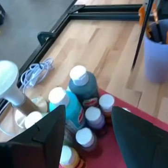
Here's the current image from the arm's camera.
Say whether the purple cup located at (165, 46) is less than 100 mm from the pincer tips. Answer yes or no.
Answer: no
